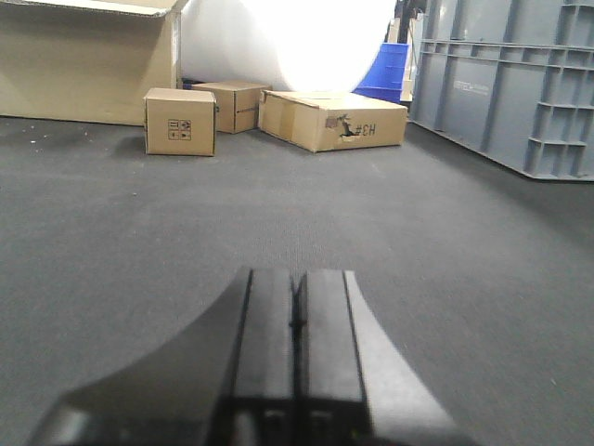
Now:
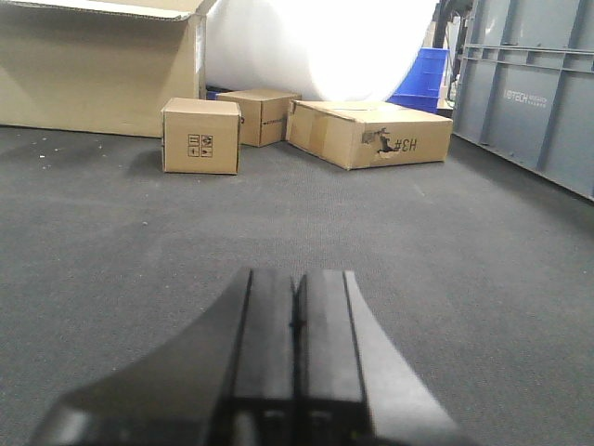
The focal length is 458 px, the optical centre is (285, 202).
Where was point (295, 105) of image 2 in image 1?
[266, 95]
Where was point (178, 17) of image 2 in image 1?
[157, 13]
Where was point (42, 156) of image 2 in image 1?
[33, 141]
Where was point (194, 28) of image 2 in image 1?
[170, 24]
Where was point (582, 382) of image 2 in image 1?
[486, 297]
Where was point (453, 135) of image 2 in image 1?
[411, 122]
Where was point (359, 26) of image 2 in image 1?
[324, 23]
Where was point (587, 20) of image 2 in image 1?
[520, 17]
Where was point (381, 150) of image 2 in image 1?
[344, 134]
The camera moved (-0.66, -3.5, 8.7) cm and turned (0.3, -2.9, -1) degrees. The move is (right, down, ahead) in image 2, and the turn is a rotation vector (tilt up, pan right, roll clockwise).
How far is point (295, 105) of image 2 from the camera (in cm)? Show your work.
In image 1: (266, 95)
Lens distortion: small
Corrected for the turn = (266, 95) rotated by (-0.3, 2.9, 1) degrees = (291, 97)
Parallax in y = 97 - 105 = -8 px, too small to triangulate
Depth by eye ≈ 92.9 cm
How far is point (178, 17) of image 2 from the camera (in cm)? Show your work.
In image 1: (157, 13)
Lens distortion: small
Corrected for the turn = (157, 13) rotated by (-0.3, 2.9, 1) degrees = (185, 16)
Parallax in x = 185 - 178 = 7 px, too small to triangulate
Depth by eye ≈ 81.1 cm
